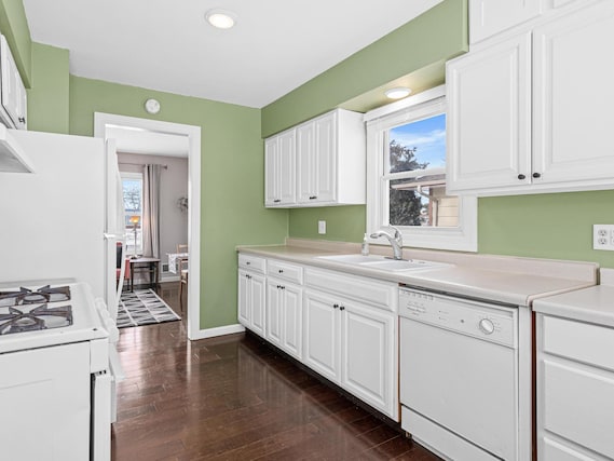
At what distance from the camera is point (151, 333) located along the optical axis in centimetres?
384

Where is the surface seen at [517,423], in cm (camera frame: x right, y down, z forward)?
(83, 76, 149)

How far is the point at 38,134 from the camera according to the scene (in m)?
2.03

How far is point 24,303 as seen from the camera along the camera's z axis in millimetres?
1415

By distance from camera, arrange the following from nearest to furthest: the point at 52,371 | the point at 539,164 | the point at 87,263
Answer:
the point at 52,371 < the point at 539,164 < the point at 87,263

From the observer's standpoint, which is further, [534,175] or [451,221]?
[451,221]

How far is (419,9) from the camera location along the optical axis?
215 cm

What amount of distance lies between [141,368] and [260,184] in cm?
217

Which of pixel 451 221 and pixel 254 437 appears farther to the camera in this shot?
pixel 451 221

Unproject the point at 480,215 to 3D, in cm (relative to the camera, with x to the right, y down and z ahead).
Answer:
(105, -9, 227)

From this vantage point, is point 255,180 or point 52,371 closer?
point 52,371

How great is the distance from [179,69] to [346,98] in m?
1.42

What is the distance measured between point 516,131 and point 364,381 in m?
1.58

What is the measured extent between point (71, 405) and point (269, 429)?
52.3 inches

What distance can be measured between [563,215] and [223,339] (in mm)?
3020

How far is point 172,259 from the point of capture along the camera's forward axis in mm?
6400

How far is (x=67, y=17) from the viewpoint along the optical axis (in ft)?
7.34

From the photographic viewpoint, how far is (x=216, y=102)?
12.4 feet

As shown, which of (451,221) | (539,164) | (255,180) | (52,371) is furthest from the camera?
(255,180)

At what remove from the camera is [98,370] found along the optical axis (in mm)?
1082

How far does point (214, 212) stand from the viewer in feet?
12.4

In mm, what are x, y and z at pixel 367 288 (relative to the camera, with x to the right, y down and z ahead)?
(351, 341, 2167)

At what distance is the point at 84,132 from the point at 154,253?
4201 mm
